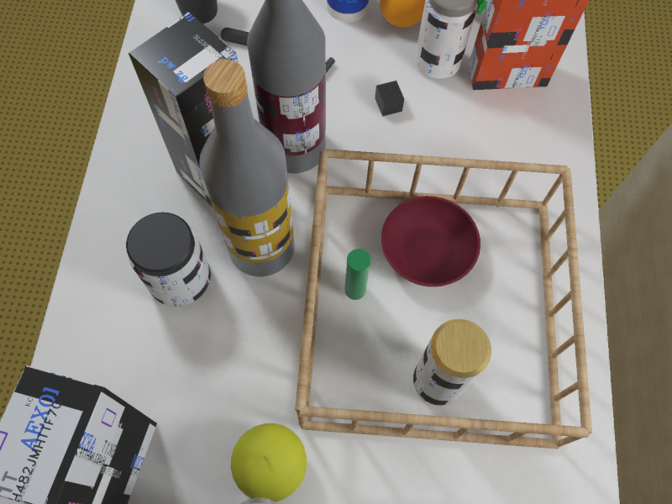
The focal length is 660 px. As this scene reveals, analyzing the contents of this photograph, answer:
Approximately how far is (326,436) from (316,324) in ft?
0.389

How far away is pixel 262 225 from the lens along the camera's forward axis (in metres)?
0.622

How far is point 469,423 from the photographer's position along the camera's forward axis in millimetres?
586

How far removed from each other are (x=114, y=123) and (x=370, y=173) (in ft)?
1.089

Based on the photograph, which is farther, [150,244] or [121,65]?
[121,65]

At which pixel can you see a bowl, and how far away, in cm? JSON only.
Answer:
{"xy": [430, 241], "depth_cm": 75.2}

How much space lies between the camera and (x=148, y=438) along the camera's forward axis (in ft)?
2.141

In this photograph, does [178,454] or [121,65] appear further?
[121,65]

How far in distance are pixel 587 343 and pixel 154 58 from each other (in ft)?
1.731

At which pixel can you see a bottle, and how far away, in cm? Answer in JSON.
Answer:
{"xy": [246, 176], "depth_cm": 55.2}

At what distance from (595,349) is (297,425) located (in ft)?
1.080

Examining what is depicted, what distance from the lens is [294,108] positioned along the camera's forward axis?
26.46 inches

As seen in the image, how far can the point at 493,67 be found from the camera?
803 millimetres

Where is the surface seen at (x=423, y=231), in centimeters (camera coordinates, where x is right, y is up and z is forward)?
(10.1, 2.4, 75.7)

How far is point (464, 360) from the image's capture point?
56.5 centimetres

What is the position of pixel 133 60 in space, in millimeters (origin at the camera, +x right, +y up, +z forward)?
(-182, 173, 594)

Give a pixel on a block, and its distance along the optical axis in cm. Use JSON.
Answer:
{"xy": [389, 98], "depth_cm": 80.4}

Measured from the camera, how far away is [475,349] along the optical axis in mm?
569

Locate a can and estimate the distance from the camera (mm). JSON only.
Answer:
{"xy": [451, 361], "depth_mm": 564}

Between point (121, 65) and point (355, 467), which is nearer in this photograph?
point (355, 467)

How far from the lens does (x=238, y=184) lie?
0.556 metres
